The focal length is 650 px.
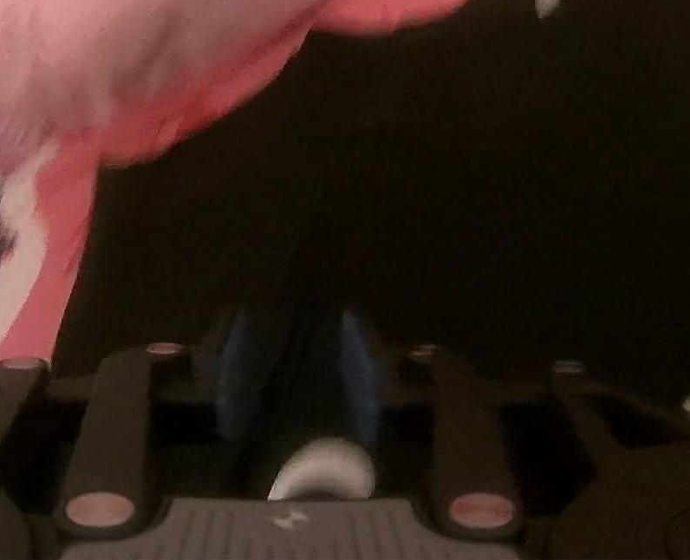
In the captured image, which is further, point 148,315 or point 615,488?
point 148,315

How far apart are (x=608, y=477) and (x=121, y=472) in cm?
5.3

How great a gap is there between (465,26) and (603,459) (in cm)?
20.6

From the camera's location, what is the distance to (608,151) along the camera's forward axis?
0.589 ft

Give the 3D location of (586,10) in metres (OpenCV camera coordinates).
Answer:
(0.088, -0.092, 0.204)

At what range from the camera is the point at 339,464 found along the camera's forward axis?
0.189 metres

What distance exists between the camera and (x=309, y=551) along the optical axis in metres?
0.056

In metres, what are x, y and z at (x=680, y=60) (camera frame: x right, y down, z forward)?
(0.106, -0.063, 0.173)

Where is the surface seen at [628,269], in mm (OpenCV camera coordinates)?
(76, -1, 164)

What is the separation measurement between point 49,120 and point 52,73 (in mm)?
54

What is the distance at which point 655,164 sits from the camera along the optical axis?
0.552 feet

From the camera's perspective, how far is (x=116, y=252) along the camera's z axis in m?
0.299

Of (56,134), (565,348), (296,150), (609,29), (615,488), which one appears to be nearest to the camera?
(615,488)

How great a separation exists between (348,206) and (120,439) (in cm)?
16.8

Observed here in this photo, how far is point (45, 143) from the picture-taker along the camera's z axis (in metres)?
0.428

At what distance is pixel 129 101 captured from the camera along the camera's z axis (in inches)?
12.92

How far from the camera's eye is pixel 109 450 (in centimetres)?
7.0

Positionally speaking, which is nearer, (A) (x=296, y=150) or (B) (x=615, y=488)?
(B) (x=615, y=488)

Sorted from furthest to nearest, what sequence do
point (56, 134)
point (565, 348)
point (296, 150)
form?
point (56, 134) > point (296, 150) > point (565, 348)

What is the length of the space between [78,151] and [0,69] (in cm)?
8.7

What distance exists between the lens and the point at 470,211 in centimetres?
20.2

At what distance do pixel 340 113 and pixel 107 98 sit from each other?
0.476 ft

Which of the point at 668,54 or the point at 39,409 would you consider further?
the point at 668,54
